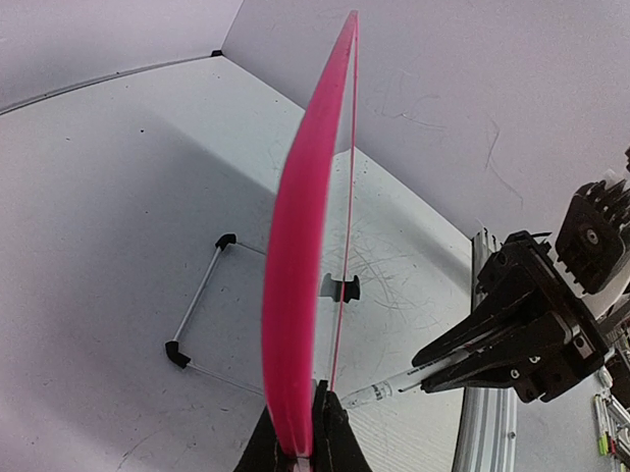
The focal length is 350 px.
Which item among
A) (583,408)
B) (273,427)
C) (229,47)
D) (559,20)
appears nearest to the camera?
(273,427)

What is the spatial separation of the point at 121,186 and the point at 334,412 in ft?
1.198

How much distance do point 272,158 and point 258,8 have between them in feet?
1.391

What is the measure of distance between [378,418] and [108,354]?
10.55 inches

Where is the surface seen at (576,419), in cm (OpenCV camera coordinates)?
(52.8, 37.2, 49.5)

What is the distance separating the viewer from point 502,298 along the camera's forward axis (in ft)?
0.588

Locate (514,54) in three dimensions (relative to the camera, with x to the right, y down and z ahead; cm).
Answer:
(38.9, -34.6, 53.2)

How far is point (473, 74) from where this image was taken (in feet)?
1.918

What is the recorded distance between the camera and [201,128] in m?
0.493

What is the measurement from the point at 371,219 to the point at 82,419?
486 mm

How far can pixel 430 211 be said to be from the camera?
708 mm

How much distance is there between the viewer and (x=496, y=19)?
0.510m

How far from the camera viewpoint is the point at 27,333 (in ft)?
0.672

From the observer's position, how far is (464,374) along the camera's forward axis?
0.156 metres

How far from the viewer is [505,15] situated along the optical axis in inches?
19.69

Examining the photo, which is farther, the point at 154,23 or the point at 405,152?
the point at 405,152

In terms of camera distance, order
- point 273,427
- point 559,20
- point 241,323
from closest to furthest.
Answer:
point 273,427 → point 241,323 → point 559,20

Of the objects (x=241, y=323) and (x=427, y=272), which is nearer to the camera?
(x=241, y=323)

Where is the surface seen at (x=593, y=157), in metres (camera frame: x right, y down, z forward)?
(0.585, -0.159, 0.552)

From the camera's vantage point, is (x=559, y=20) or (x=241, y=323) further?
(x=559, y=20)

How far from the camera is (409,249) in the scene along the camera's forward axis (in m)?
0.564

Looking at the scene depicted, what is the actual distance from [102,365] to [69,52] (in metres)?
0.453

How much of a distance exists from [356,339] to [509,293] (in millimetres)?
232
